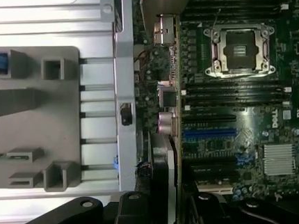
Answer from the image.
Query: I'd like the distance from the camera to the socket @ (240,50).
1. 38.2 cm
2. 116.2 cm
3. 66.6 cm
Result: 1. 38.2 cm
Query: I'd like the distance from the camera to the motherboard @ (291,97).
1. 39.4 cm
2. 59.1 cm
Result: 1. 39.4 cm
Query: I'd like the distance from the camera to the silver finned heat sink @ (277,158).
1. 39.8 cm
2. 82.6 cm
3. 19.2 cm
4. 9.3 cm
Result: 1. 39.8 cm
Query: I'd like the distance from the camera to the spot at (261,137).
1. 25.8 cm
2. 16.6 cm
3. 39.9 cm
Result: 3. 39.9 cm
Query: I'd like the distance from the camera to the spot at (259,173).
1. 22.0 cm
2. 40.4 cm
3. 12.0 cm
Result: 2. 40.4 cm
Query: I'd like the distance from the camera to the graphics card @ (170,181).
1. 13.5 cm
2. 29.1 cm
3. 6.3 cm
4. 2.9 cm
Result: 1. 13.5 cm
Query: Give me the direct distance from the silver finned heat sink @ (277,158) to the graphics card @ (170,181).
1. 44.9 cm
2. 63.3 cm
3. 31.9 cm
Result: 3. 31.9 cm
